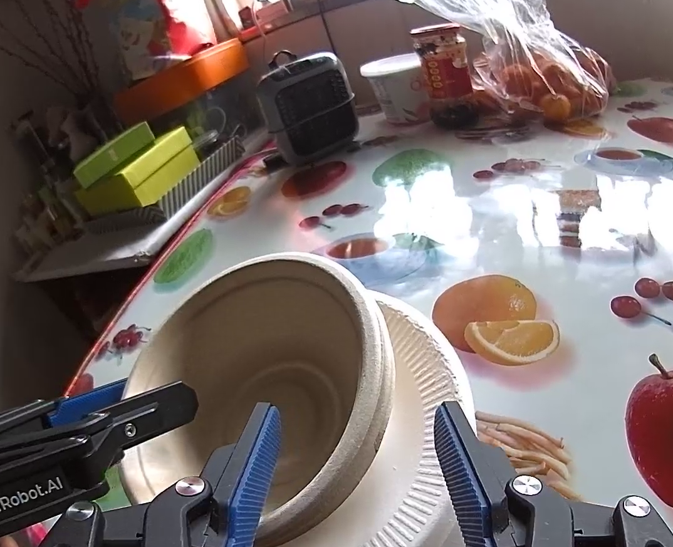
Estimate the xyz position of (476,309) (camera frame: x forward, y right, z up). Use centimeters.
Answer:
(22.4, 8.5, -2.1)

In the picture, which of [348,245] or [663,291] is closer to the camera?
[663,291]

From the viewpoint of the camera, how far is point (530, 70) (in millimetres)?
384

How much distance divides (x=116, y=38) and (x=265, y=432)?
2.919 ft

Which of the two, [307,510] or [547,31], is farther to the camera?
[547,31]

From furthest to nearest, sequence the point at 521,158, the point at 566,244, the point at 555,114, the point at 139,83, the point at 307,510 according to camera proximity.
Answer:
the point at 139,83, the point at 555,114, the point at 521,158, the point at 566,244, the point at 307,510

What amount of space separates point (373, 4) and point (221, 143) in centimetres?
39.6

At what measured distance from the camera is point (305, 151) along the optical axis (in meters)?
0.481

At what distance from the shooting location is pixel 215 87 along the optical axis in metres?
0.662

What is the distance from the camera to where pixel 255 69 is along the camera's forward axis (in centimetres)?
75.3

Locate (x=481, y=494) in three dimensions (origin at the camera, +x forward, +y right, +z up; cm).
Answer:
(6.9, 3.1, -4.7)

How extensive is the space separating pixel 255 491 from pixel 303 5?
828 mm

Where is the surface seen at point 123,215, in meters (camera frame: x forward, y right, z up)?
(0.602, -0.375, 0.109)

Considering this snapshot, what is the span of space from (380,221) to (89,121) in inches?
35.14

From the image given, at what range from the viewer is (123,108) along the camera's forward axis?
2.281 ft

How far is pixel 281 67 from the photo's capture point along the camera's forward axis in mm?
428

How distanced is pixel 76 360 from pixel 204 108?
84.0cm

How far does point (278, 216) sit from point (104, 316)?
0.787 metres

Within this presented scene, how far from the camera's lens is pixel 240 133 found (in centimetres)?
76.7

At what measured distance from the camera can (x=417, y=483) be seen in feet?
0.450

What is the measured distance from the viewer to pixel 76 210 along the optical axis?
73.6cm

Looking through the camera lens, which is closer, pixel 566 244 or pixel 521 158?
pixel 566 244

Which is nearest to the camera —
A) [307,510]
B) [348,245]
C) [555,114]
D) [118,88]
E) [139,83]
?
[307,510]
